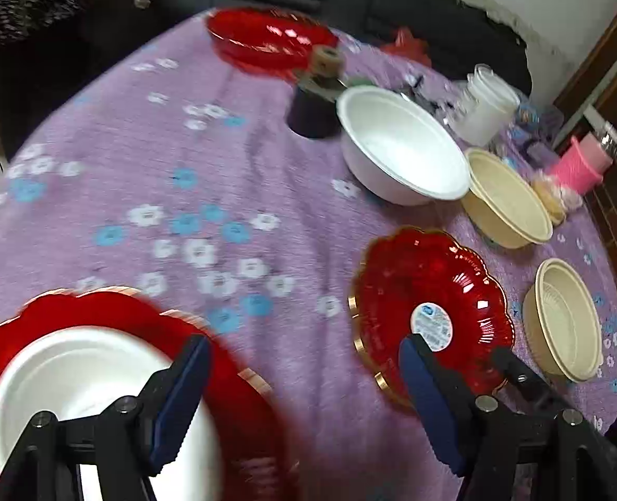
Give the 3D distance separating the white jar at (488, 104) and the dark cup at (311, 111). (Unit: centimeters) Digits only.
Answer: 27.4
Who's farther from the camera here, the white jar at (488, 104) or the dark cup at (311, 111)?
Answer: white jar
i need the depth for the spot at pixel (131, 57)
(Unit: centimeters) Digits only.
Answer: 32.9
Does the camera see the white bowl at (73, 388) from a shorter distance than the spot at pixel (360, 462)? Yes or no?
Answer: yes
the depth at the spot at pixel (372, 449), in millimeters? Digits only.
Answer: 188
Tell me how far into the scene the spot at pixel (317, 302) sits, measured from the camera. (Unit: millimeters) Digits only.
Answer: 237
